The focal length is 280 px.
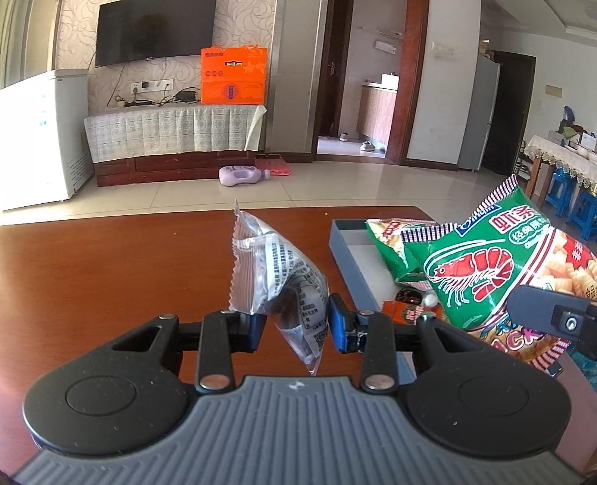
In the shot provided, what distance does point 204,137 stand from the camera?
65.21 inches

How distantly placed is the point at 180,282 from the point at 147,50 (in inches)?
81.52

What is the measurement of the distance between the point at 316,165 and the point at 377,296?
2.10m

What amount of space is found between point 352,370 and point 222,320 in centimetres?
17.2

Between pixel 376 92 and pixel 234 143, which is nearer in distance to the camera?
pixel 234 143

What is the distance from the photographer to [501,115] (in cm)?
320.9

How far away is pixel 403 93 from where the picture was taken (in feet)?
7.77

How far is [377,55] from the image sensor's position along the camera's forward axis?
310.1cm

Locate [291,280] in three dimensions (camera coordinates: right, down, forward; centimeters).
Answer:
(-0.2, 2.0, 11.5)

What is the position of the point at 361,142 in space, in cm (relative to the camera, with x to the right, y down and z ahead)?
(85.8, -121.6, 350.4)

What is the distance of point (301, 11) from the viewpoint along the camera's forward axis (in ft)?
5.38

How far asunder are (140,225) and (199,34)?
1.89m

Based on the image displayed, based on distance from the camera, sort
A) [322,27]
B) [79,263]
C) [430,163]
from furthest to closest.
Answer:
[430,163] → [322,27] → [79,263]

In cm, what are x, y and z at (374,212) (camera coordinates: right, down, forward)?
(14.3, -3.8, 50.4)

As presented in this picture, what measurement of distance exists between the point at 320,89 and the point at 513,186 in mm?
2216

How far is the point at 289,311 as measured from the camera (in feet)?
0.39

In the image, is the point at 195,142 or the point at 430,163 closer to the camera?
the point at 195,142

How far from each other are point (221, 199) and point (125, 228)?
1.22 metres

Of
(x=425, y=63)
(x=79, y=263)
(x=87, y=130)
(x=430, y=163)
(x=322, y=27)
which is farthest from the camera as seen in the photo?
(x=430, y=163)

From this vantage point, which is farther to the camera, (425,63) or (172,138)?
(425,63)

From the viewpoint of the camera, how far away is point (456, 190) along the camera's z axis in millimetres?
2217

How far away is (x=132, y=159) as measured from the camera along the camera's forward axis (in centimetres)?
159.9

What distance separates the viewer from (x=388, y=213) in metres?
0.50
